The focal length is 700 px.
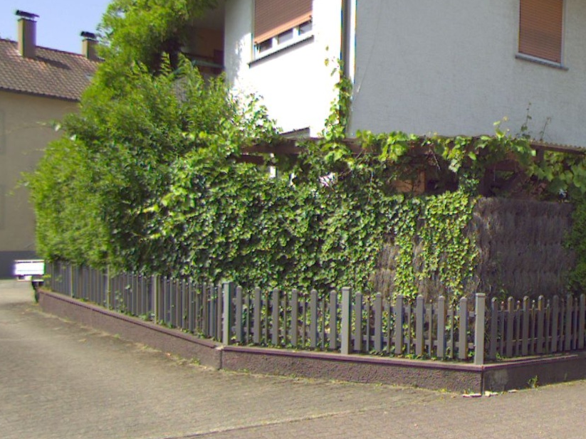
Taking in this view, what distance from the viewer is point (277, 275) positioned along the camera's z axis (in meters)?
8.24

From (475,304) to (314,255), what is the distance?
2157 millimetres

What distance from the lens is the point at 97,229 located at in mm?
11662

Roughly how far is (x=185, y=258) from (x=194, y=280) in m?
0.44

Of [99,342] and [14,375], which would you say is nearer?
[14,375]

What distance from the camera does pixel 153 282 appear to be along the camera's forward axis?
989cm

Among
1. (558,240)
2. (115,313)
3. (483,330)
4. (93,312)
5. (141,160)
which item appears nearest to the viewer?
(483,330)

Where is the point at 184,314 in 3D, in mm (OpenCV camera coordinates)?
(-1289, 1130, 9011)

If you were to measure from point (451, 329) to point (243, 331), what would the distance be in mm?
2401

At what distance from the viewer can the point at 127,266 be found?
11.1m

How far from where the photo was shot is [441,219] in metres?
7.14

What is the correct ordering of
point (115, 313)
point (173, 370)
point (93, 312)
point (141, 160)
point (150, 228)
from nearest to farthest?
point (173, 370), point (141, 160), point (150, 228), point (115, 313), point (93, 312)

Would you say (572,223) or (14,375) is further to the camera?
(14,375)

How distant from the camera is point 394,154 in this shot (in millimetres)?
7542

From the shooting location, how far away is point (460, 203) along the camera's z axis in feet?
22.9

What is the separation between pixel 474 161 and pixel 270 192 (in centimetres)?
256

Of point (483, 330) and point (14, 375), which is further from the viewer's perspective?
point (14, 375)

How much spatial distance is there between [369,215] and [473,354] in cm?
193

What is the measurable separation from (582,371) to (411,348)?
1938mm

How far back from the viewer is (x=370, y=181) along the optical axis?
25.7 ft

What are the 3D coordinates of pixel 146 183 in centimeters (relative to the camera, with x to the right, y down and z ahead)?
(-177, -42, 935)

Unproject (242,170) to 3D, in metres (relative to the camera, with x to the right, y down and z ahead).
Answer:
(-0.57, -0.55, 8.66)

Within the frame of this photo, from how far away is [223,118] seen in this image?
9.05 m
